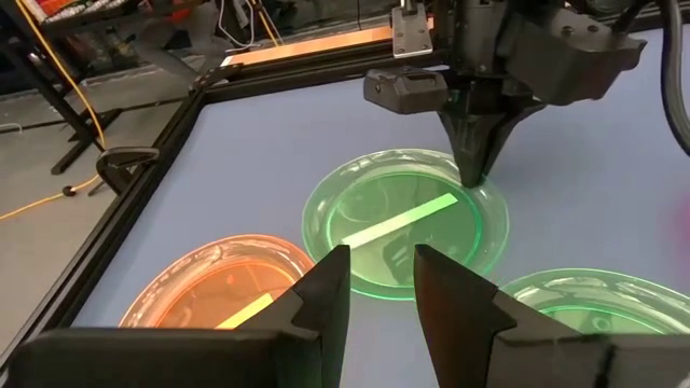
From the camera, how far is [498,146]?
0.876 feet

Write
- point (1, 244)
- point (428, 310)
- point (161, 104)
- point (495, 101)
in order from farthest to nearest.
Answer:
point (161, 104)
point (1, 244)
point (495, 101)
point (428, 310)

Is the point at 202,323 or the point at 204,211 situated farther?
the point at 204,211

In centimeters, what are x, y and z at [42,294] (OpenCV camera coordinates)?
(-132.6, 42.3, 149.7)

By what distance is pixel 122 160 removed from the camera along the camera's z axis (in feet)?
1.386

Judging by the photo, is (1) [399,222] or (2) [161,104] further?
(2) [161,104]

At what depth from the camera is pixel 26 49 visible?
179.4cm

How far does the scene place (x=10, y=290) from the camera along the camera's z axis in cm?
155.5

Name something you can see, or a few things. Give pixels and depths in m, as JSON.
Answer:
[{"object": "orange plate", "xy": [221, 287], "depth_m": 0.266}, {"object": "held green plate", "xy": [403, 221], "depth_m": 0.288}]

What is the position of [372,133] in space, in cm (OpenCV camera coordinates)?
(2.7, -7.2, 39.1)

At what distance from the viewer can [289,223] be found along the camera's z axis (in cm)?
31.8

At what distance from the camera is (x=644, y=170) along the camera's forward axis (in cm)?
27.5

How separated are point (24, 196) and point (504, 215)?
110.99 inches

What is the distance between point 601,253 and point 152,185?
0.434 m

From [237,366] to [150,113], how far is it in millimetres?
3008

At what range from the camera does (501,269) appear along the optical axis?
0.240m

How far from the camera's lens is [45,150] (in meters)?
2.547

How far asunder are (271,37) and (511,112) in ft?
7.212
